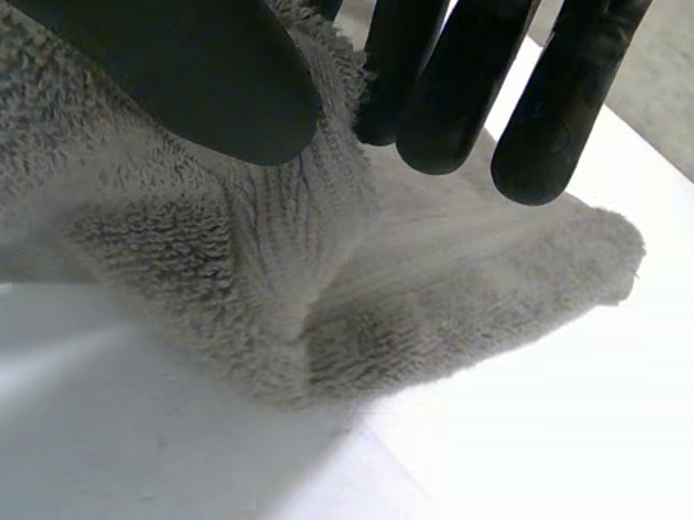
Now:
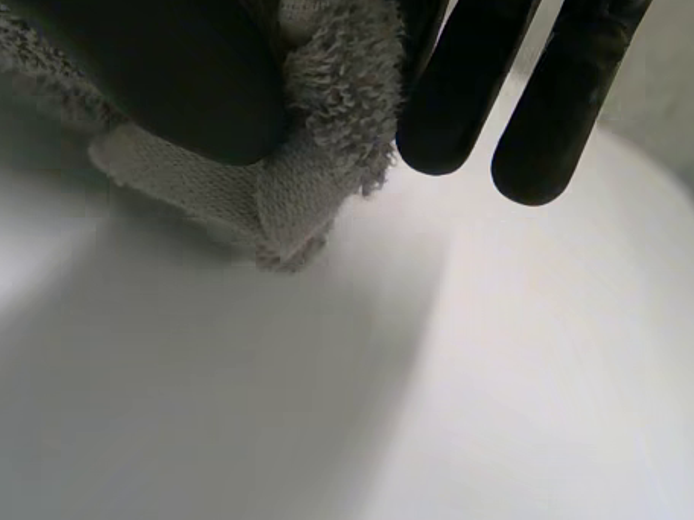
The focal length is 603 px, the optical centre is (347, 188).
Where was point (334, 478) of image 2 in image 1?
out of view
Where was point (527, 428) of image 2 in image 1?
out of view
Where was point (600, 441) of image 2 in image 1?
out of view
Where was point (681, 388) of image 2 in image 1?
out of view
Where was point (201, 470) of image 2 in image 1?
out of view
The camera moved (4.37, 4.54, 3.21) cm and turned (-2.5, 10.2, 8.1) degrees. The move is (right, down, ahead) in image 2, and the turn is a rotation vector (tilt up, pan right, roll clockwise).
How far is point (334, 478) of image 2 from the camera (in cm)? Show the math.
Same point in image 1: out of view, so can't triangulate
Depth by eye ≈ 15.0 cm
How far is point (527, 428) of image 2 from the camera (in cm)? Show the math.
Same point in image 1: out of view, so can't triangulate
Depth by eye ≈ 20.1 cm
